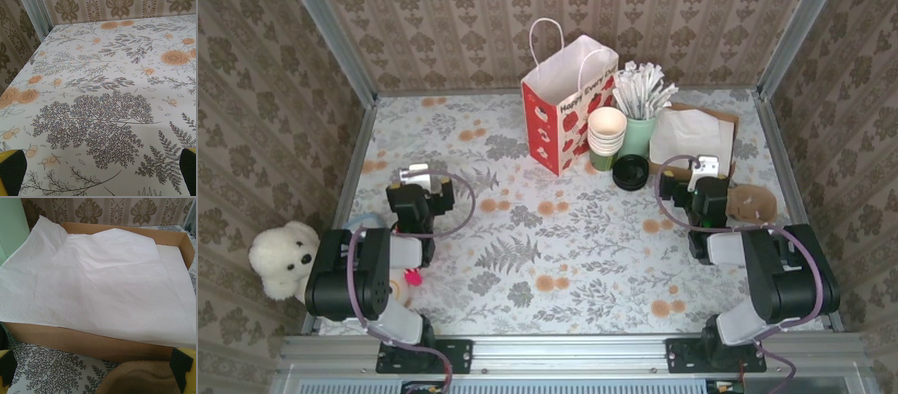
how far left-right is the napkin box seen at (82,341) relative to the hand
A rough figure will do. 1 cm to the left.
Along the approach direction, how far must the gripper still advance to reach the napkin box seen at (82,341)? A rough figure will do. 5 cm.
